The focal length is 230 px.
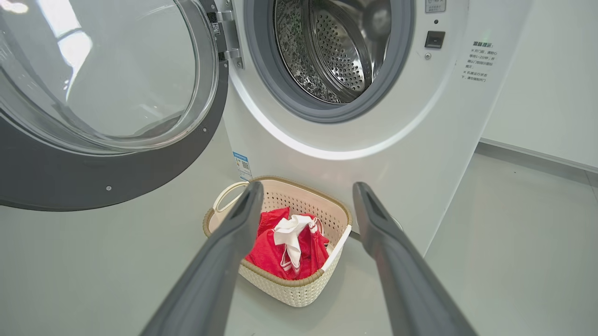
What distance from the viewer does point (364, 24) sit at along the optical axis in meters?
0.659

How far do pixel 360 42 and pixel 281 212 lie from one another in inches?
21.73

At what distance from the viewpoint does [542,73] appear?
64.4 centimetres

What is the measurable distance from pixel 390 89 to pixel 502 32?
0.486 ft

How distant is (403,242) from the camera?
72mm

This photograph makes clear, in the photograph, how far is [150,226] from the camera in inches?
25.90

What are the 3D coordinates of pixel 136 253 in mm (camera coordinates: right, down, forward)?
(-412, 223, 585)

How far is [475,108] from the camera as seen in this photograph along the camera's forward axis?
0.294 m

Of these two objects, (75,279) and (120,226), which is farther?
(120,226)

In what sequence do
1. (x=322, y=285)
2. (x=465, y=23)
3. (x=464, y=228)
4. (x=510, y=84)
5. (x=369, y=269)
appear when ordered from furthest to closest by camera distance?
(x=510, y=84) → (x=464, y=228) → (x=369, y=269) → (x=322, y=285) → (x=465, y=23)

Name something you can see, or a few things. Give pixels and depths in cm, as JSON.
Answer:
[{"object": "basket", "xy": [280, 280], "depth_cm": 37.1}, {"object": "drum", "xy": [336, 46], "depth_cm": 74.2}]

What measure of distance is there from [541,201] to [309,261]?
75.5cm

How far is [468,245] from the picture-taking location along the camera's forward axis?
565 mm

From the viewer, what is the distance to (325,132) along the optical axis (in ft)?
1.589

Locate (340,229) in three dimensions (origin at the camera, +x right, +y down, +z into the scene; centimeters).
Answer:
(9.5, 13.7, 50.6)

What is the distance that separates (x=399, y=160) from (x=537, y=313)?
0.432 m

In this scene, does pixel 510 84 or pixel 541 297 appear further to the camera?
pixel 510 84

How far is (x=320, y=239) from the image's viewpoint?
0.460 metres
